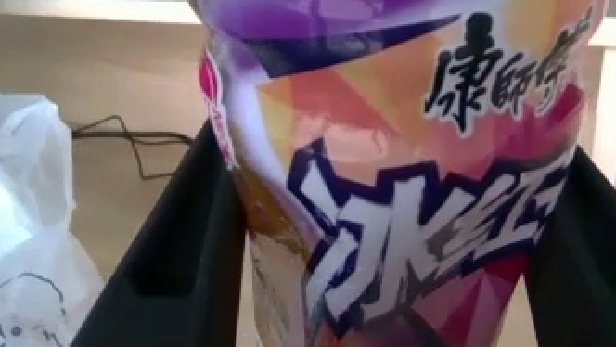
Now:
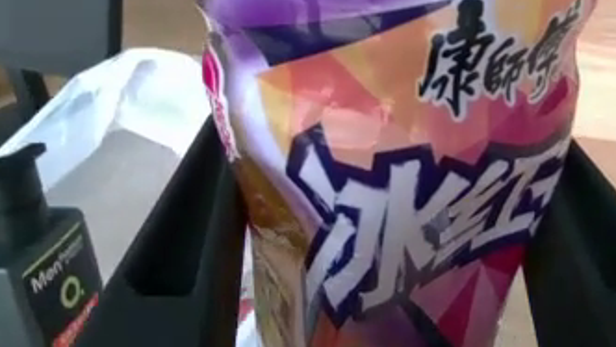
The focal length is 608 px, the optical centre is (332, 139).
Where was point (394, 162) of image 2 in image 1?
moved
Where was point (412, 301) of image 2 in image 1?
on the gripper
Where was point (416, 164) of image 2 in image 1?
moved
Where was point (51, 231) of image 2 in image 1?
out of view
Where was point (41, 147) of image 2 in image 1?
out of view
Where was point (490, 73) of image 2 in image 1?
on the gripper
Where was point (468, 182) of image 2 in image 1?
on the gripper
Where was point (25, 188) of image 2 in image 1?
out of view
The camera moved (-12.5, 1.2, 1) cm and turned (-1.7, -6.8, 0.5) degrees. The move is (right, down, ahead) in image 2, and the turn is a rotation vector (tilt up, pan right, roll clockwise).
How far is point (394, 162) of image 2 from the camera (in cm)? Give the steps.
Same point in image 1: it moved, so can't triangulate
Depth ≈ 7.3 cm
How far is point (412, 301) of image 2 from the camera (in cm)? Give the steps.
Same point in image 1: it moves with the camera, so can't triangulate
Depth ≈ 8.9 cm
